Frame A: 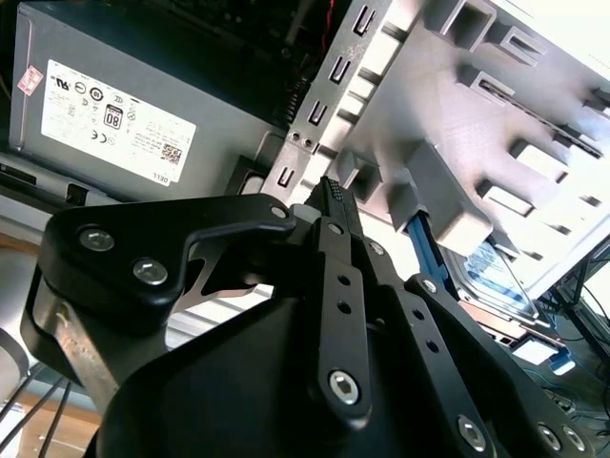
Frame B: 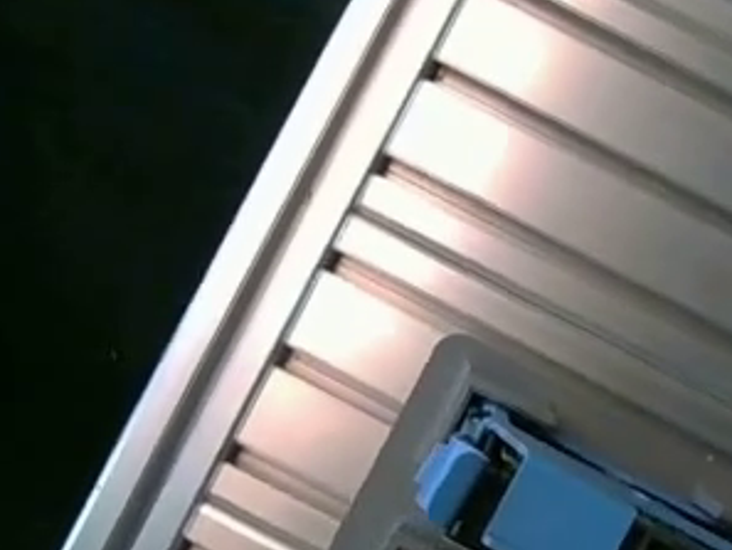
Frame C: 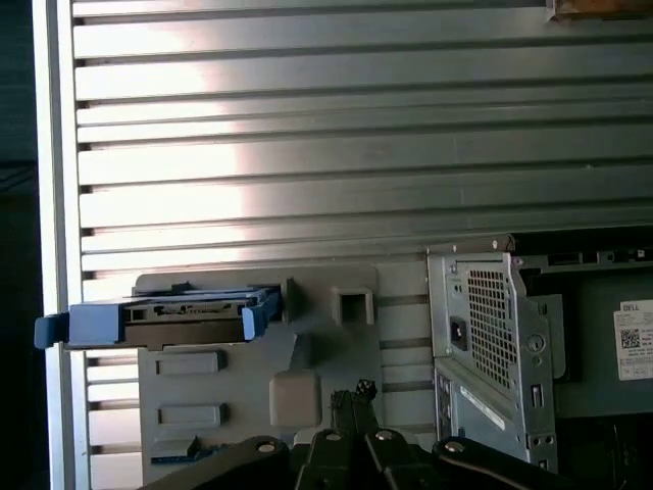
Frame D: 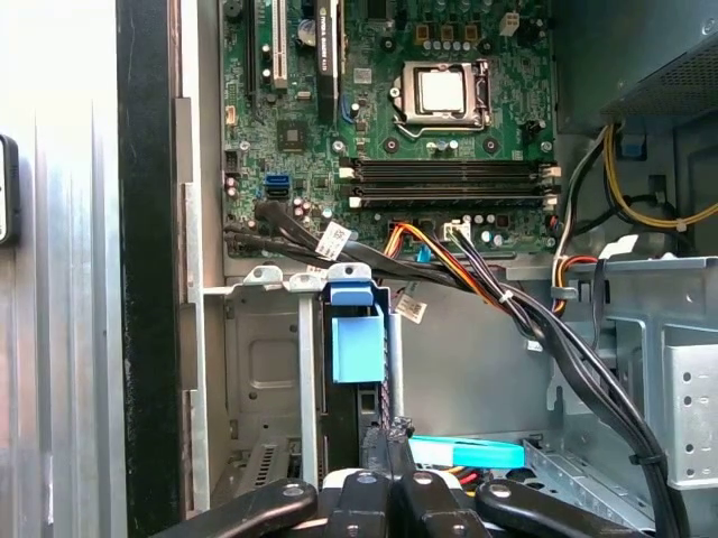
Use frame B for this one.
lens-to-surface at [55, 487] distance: 1.202 m
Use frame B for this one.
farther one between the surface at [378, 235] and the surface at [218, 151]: The surface at [218, 151]
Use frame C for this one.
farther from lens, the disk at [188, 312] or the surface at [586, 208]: The surface at [586, 208]
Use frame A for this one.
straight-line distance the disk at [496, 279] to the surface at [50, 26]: 0.338 m
